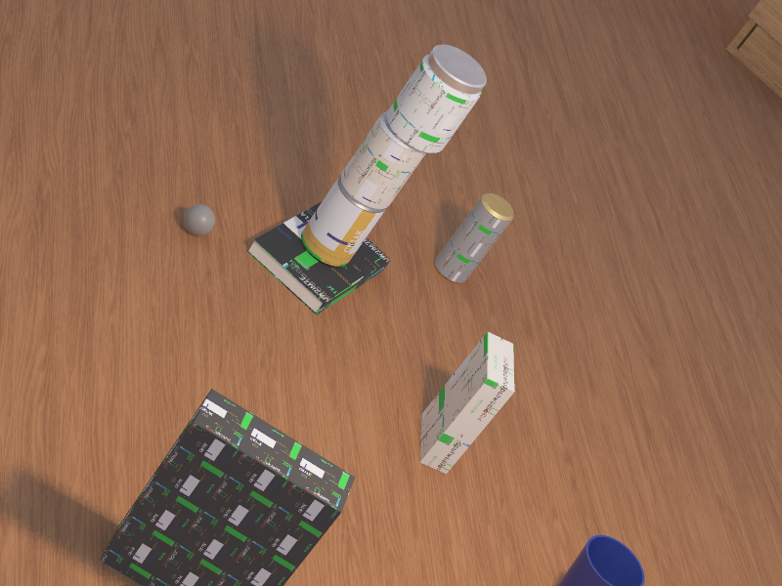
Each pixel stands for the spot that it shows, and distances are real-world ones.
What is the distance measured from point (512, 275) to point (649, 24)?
3.723 ft

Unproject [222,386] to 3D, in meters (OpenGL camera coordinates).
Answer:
(-0.198, -0.109, -2.003)

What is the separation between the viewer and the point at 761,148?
330.8cm

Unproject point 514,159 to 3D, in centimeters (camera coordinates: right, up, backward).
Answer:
(20.0, 21.6, -276.2)

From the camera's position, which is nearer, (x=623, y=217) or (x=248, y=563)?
(x=248, y=563)

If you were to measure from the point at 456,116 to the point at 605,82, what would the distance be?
1.122 meters

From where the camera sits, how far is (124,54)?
2392mm

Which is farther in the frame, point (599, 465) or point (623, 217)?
point (623, 217)

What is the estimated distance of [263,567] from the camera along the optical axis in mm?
1674

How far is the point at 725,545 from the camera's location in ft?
7.557

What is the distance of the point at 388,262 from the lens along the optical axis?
2330 mm

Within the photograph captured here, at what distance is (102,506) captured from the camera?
1773 mm

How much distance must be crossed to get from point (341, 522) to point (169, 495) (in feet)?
1.108

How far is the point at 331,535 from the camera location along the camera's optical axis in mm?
1920

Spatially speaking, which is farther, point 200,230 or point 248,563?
point 200,230

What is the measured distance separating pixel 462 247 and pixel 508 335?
0.459ft

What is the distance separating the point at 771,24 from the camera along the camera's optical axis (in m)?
3.354
